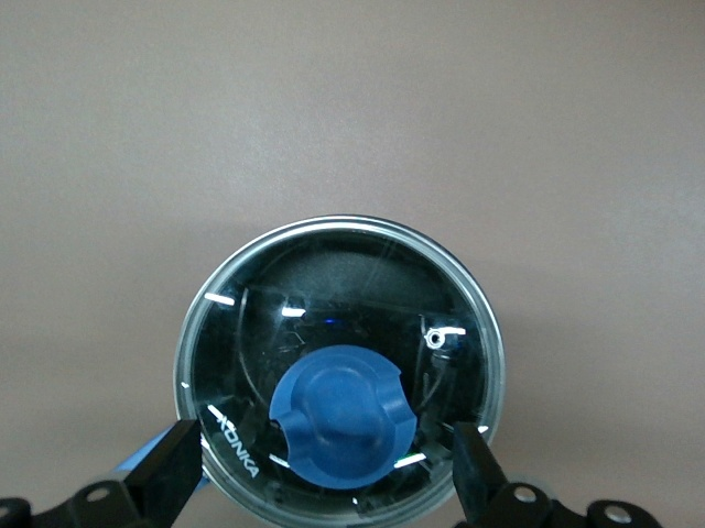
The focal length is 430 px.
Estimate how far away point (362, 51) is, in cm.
29.0
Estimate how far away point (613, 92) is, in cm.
30.1
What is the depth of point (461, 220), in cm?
30.3
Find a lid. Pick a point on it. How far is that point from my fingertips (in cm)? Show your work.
Where the fingertips would meet: pixel (329, 429), depth ≈ 16.4 cm
Lid: pixel (348, 411), depth ≈ 18.4 cm
Forward = object depth − fingertip depth = 18.4 − 16.4 = 2.0 cm
Right of the fingertips ≈ 0.7 cm
Down from the fingertips ≈ 0.0 cm
Total distance = √(forward² + right² + down²) = √(2.0² + 0.7² + 0.0²) = 2.1 cm
